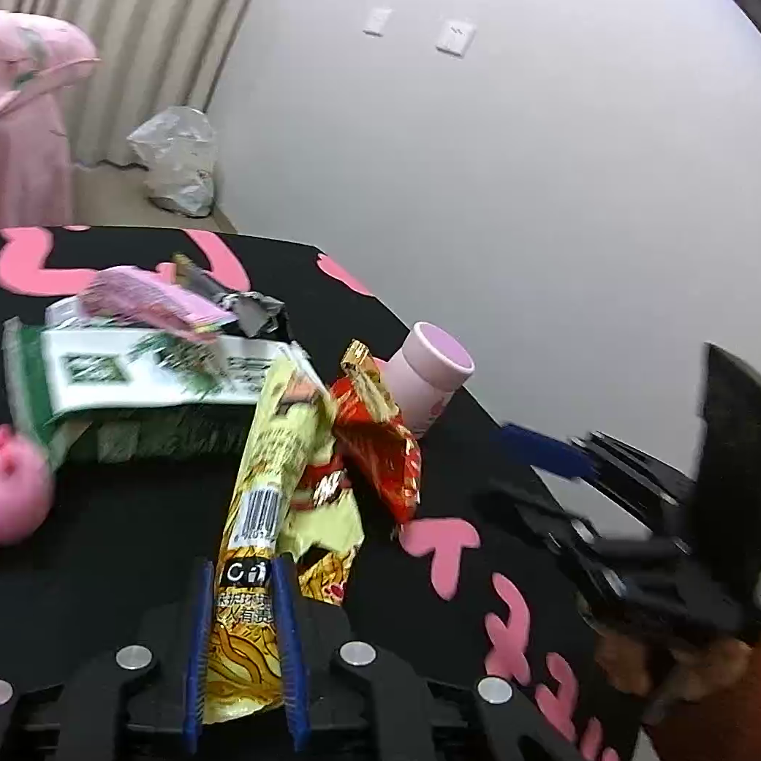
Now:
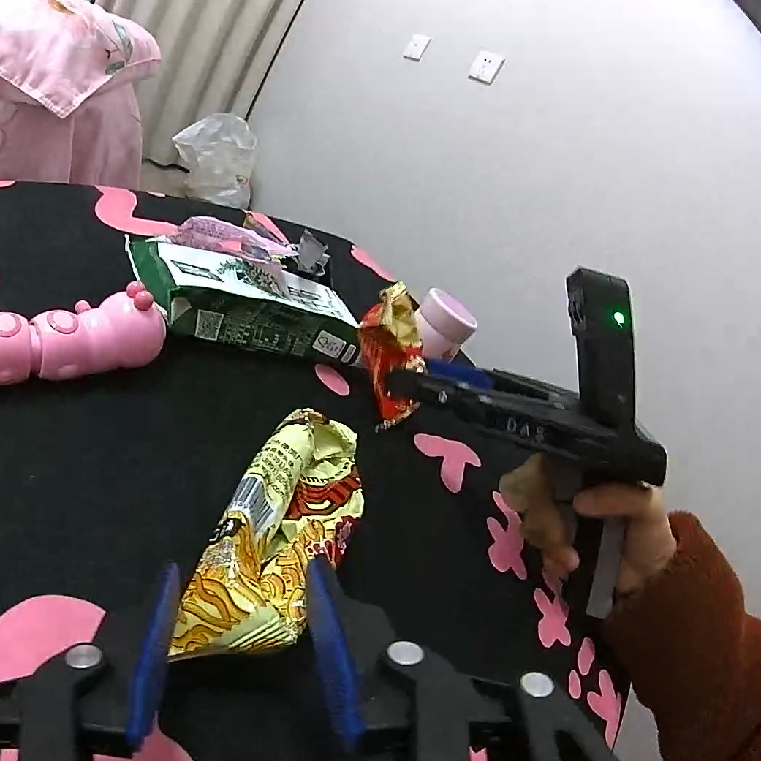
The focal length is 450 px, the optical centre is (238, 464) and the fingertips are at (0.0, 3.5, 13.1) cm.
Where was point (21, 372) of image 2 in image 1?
out of view
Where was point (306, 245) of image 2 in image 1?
[244, 309]
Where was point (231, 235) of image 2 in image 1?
[147, 298]
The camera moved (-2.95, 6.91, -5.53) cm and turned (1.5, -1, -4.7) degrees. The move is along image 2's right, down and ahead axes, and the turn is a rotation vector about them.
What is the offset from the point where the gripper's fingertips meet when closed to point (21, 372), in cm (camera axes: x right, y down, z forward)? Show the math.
Same point in image 1: out of view, so can't triangulate
Depth by eye ≈ 16.7 cm
Right of the camera ≈ -8.9 cm
Down from the camera ≈ -3.8 cm
Offset = (right, down, depth) − fingertips = (-8.9, -3.8, 16.7) − (0.0, 3.5, 13.1) = (-8.9, -7.3, 3.6) cm
Would the fingertips close on that exact spot? no
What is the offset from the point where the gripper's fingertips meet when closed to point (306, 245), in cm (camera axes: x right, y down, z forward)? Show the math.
Same point in image 1: (244, 309)
Lens distortion: too large to triangulate
Depth by eye ≈ 25.1 cm
Right of the camera ≈ 4.2 cm
Down from the camera ≈ -13.4 cm
Offset = (right, down, depth) − fingertips = (4.2, -13.4, 25.1) − (0.0, 3.5, 13.1) = (4.2, -16.9, 12.0) cm
Would the fingertips close on that exact spot? no
